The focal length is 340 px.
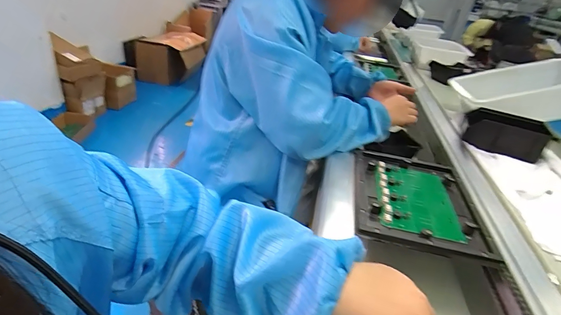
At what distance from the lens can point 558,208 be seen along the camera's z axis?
1.904 ft

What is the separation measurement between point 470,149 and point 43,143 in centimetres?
76.4

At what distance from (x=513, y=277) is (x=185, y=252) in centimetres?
40.5

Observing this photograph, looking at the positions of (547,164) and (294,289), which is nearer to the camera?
(294,289)

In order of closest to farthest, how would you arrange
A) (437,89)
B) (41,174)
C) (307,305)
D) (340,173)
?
(41,174)
(307,305)
(340,173)
(437,89)

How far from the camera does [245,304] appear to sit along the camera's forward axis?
276 mm

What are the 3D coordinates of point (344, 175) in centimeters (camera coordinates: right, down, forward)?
(11.0, 3.1, 58.2)

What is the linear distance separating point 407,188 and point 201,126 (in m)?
0.45

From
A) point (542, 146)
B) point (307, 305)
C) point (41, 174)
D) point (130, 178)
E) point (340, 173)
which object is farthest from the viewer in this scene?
point (542, 146)

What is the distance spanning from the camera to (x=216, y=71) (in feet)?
2.30

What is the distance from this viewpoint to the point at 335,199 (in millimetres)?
549

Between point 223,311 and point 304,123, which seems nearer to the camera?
point 223,311

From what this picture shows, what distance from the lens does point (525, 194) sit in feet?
1.88

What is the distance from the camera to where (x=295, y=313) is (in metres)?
0.26

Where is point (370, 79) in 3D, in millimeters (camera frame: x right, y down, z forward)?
(238, -206, 896)

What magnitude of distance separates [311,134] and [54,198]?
1.493ft

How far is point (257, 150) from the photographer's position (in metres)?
0.73

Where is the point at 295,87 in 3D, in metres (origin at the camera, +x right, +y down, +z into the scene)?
(0.027, -0.126, 0.610)

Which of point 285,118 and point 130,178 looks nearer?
point 130,178

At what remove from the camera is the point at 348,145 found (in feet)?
2.11

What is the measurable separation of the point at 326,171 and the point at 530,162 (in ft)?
1.49

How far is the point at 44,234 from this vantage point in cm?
20.7

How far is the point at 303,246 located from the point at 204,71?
547 mm
